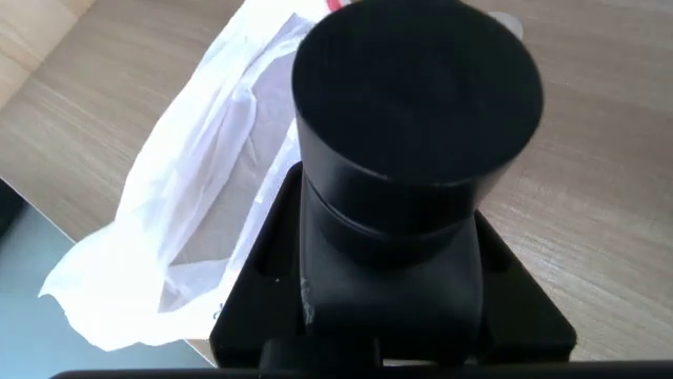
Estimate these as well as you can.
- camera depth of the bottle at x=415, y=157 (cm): 4.6
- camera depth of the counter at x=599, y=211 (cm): 24.6
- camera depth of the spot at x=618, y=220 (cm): 24.0
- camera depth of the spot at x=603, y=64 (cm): 28.3
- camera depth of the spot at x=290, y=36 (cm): 34.8
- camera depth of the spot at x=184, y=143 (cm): 32.5
